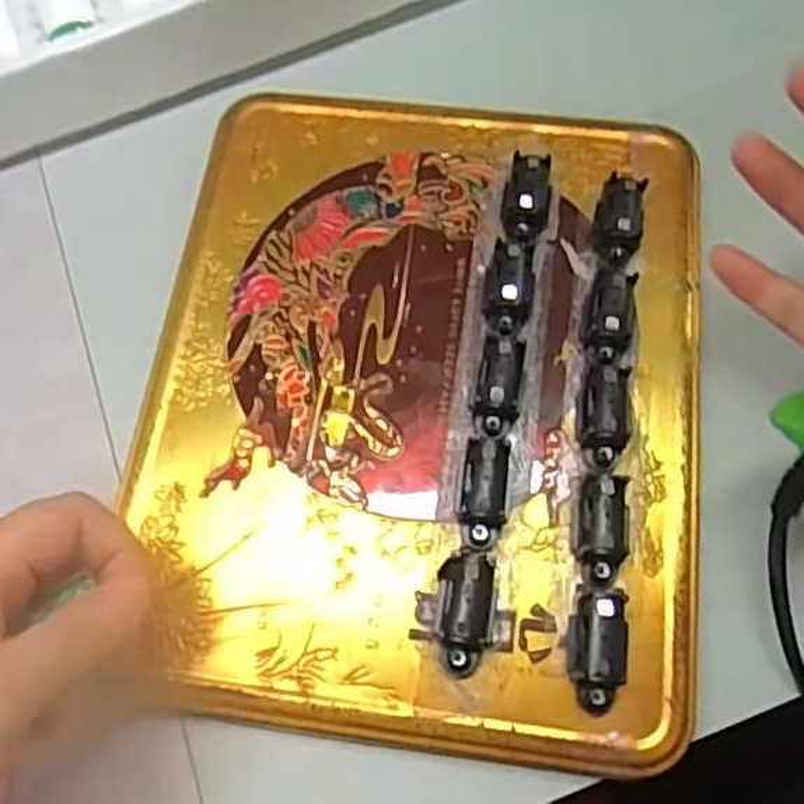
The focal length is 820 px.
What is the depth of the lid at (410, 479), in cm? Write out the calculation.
Opposite edges: (410, 104), (410, 747)
Physical size ≈ 22.6 cm
Size in the image = 747 - 104 = 643 px
Depth = focal length · physical size / size in the image = 820 · 22.6 / 643 = 28.8 cm
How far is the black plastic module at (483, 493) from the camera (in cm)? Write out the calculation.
Opposite edges: (486, 438), (479, 548)
Physical size ≈ 3.6 cm
Size in the image = √((486 - 479)² + (548 - 438)²) = 110 px
Depth = focal length · physical size / size in the image = 820 · 3.6 / 110 = 26.8 cm
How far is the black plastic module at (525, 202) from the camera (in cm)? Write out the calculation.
Opposite edges: (533, 154), (520, 243)
Physical size ≈ 3.4 cm
Size in the image = √((533 - 520)² + (243 - 154)²) = 90 px
Depth = focal length · physical size / size in the image = 820 · 3.4 / 90 = 31.0 cm
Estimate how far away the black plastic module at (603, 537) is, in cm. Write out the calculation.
Opposite edges: (601, 473), (601, 585)
Physical size ≈ 3.6 cm
Size in the image = 585 - 473 = 112 px
Depth = focal length · physical size / size in the image = 820 · 3.6 / 112 = 26.4 cm
